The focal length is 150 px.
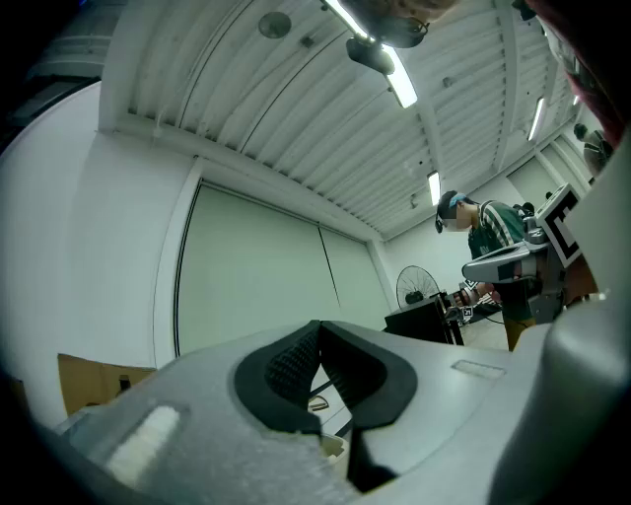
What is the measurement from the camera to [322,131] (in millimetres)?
1397

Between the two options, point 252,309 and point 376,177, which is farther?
point 376,177

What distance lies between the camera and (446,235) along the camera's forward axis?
3004 millimetres

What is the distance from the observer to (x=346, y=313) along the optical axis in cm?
189.6

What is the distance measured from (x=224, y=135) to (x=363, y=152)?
1.660m

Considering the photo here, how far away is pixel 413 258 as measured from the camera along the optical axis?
3430 millimetres

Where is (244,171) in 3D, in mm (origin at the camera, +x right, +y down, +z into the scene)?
(-769, -849, 1415)

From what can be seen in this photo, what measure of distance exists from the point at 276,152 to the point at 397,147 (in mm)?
1632

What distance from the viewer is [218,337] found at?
834mm

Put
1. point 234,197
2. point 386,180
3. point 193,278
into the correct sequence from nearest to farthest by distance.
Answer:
point 193,278 → point 234,197 → point 386,180

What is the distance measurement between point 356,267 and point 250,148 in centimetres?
243.9

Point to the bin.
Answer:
[332,446]

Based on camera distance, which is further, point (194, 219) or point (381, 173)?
point (381, 173)

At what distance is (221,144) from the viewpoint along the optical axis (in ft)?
4.027

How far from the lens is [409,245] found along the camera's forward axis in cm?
357.3

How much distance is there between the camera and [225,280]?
1062 millimetres

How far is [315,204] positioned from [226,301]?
169.6cm

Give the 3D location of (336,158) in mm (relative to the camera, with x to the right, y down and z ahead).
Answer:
(280, -1182, 1743)
